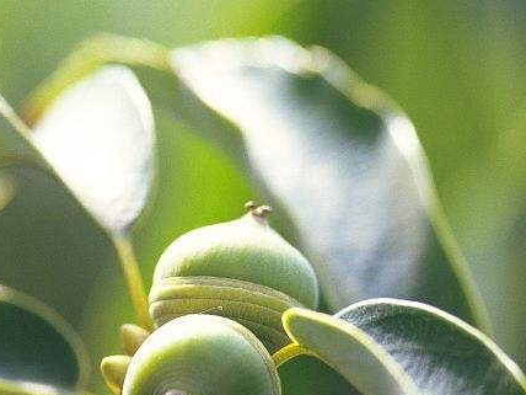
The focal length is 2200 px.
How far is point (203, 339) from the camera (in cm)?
18.3
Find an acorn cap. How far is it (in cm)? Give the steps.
Pixel: (234, 276)
Edge pixels: (154, 273), (316, 278)
Apparent size = √((316 - 154)² + (278 - 273)²) = 162 px
True size ≈ 1.4 cm
Distance from the camera = focal length · true size / apparent size = 2200 · 1.4 / 162 = 19.0 cm
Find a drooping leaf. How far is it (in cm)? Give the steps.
Pixel: (312, 159)
Edge pixels: (100, 37), (483, 313)
Apparent size = √((483 - 100)² + (313 - 37)²) = 472 px
True size ≈ 5.1 cm
Distance from the camera = focal length · true size / apparent size = 2200 · 5.1 / 472 = 23.8 cm
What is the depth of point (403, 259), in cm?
22.7
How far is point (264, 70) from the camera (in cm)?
25.1
